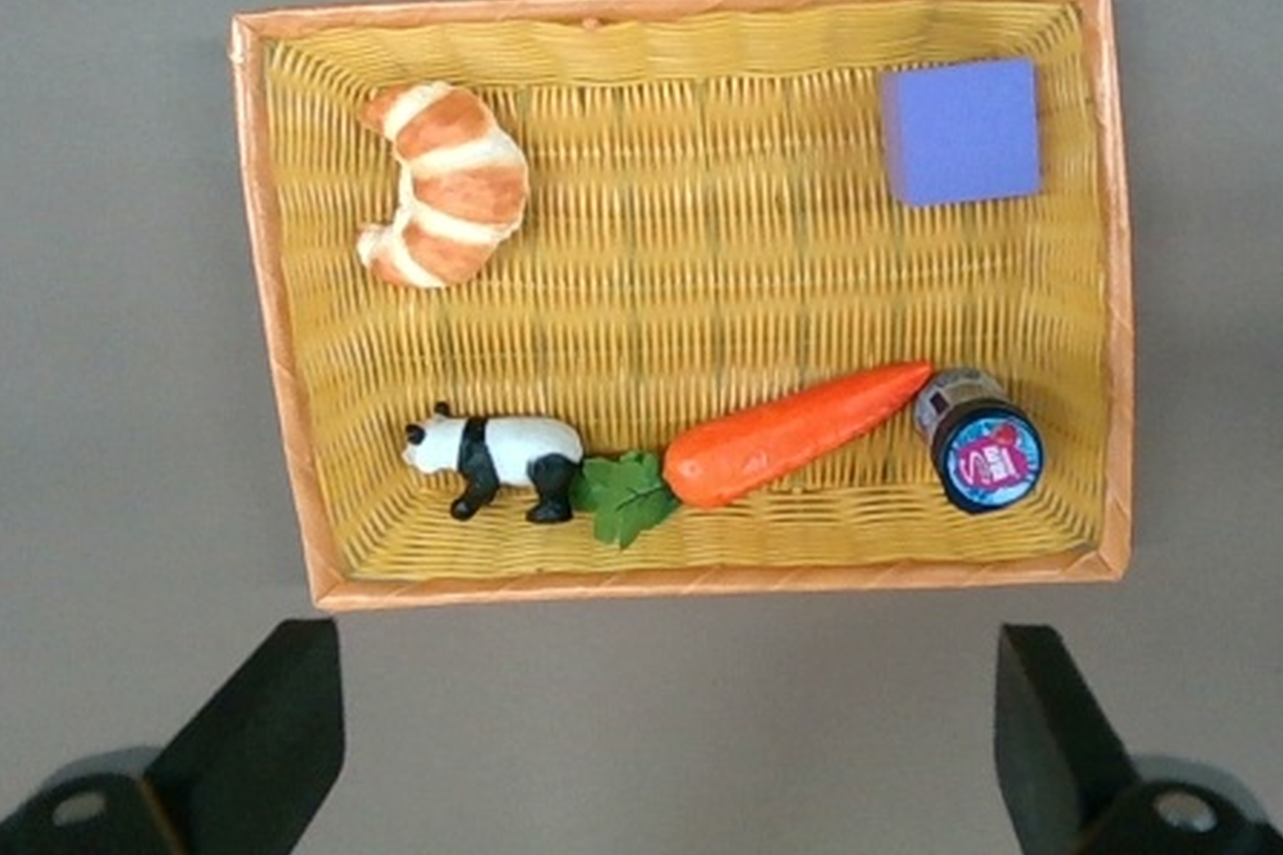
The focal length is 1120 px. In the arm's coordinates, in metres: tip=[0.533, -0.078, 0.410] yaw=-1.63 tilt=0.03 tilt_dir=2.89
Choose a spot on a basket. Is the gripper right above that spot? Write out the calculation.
Basket: at (713, 256)
Spot straight below the gripper: (723, 301)
Offset right in the picture ≈ -0.004 m
Offset up in the picture ≈ 0.023 m
Picture right, in the arm's axes = (cos(yaw), sin(yaw)) = (cos(-1.63), sin(-1.63)) = (-0.059, -0.998)
Picture up, in the arm's axes = (-sin(yaw), cos(yaw)) = (0.998, -0.059)
Move = offset right · picture right + offset up · picture up = -0.004 · (-0.059, -0.998) + 0.023 · (0.998, -0.059) = (0.023, 0.003) m
New position = tip + move = (0.533, -0.078) + (0.023, 0.003) = (0.556, -0.075) m
Length of the move = √(0.023² + 0.003²) = 0.023 m
Lined up (within 0.02 m)? 0.023 ≥ 0.02, so no
